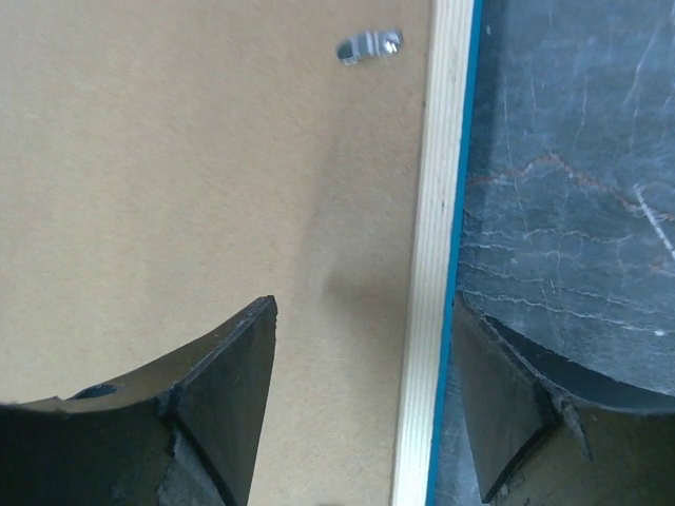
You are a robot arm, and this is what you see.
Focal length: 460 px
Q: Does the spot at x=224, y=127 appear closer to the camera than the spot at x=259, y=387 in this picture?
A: No
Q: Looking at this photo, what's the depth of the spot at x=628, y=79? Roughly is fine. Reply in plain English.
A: Somewhere near 14 cm.
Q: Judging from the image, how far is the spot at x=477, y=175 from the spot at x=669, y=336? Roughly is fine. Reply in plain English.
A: Estimated: 9 cm.
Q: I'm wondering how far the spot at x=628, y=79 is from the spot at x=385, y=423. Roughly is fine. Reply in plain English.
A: Best guess: 15 cm.
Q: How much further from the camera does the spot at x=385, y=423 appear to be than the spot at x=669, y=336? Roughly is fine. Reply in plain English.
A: Approximately 3 cm.
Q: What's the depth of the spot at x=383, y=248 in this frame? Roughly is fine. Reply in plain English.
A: That's 17 cm.
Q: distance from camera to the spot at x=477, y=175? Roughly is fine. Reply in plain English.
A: 17 cm from the camera.
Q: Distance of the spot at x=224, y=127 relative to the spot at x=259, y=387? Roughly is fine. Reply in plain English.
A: It comes to 11 cm.
